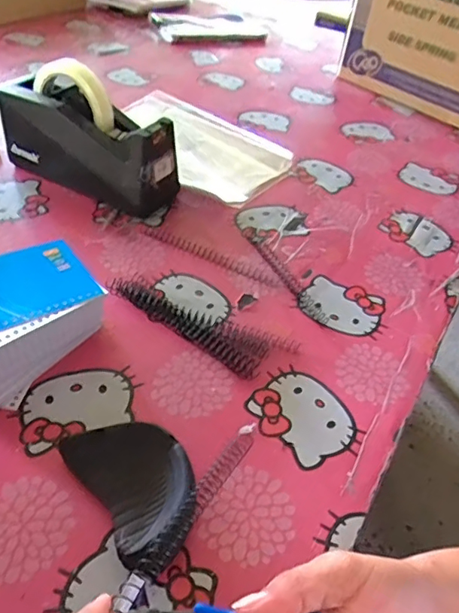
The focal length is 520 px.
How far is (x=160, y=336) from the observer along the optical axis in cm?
44.8

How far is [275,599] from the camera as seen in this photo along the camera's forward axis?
0.731ft

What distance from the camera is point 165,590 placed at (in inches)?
11.72

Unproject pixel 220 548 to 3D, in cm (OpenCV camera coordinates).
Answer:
(-0.6, 15.4, 32.2)

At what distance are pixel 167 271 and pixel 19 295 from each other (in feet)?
0.54

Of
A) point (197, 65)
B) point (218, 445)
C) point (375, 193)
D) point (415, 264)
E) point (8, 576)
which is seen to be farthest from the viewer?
point (197, 65)

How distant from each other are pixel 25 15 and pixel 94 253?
0.78m

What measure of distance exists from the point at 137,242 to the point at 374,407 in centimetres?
28.8

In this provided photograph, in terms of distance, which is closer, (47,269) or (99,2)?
(47,269)

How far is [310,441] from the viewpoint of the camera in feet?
1.28

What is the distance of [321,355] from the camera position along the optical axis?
45.6 cm

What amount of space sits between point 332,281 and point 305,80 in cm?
56.3

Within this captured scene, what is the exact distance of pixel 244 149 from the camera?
2.278 feet

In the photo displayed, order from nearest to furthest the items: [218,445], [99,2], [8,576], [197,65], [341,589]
[341,589], [8,576], [218,445], [197,65], [99,2]

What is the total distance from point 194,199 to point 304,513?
38.8cm

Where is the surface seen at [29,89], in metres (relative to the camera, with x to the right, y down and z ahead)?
(-0.221, -0.240, 0.572)

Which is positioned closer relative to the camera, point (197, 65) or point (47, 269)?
point (47, 269)

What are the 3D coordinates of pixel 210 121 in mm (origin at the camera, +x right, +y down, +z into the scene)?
(-27, -255, 725)

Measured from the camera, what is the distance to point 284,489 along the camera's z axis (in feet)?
1.17

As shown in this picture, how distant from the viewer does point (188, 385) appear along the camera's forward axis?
0.41 meters

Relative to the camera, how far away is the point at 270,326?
0.47 meters

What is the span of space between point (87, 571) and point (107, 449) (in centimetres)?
7.6

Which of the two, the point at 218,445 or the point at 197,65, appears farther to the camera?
the point at 197,65
